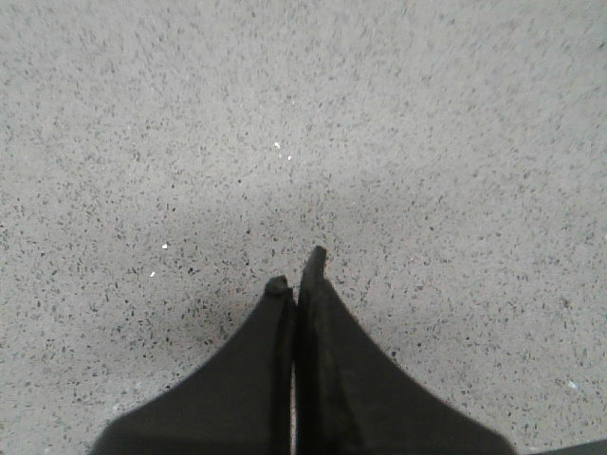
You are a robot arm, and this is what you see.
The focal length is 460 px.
Seen from the camera, the point at (64, 38) lies at a depth of 32 centimetres.
Along the camera's viewing axis, the point at (53, 335) is 26 centimetres out.
A straight line from the point at (542, 69) to the point at (266, 343) would be 32 centimetres long.
For the point at (542, 69) versus the point at (466, 438), the deeper object is the point at (542, 69).
The distance separating the point at (53, 335) and the point at (400, 151) is roughly 24 centimetres.
In the real scene, the point at (466, 438) and the point at (64, 38) are separated by 34 centimetres, point to point.
From the camera's viewpoint, the farther of the point at (266, 343) and the point at (130, 93) is the point at (130, 93).
The point at (400, 151) has a depth from the camera of 31 centimetres.
